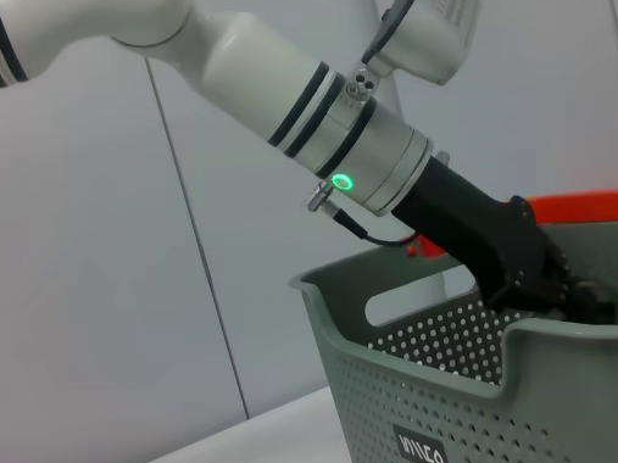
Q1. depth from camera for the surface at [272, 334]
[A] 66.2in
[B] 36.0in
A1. [B] 36.0in

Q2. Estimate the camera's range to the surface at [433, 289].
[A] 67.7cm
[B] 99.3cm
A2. [B] 99.3cm

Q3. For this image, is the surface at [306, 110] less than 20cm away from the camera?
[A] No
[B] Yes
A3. [A] No

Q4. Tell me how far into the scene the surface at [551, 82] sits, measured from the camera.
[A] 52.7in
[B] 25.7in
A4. [B] 25.7in

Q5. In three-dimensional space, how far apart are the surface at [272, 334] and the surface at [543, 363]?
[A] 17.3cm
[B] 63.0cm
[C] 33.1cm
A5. [B] 63.0cm

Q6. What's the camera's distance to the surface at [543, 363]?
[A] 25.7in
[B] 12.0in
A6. [B] 12.0in

